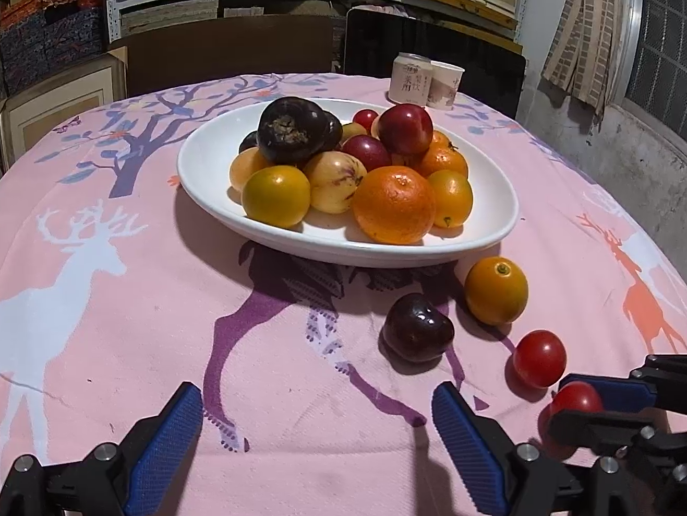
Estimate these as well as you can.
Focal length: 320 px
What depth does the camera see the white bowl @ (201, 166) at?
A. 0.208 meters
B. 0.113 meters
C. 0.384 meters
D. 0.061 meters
A
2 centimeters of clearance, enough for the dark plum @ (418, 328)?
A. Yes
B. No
B
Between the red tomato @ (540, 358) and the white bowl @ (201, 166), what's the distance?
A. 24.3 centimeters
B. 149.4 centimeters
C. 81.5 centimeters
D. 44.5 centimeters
A
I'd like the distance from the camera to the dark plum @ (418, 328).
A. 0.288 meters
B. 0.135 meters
B
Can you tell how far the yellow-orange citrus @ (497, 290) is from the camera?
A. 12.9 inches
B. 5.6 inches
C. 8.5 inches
B
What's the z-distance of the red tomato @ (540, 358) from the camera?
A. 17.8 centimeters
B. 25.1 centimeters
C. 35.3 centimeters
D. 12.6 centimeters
D
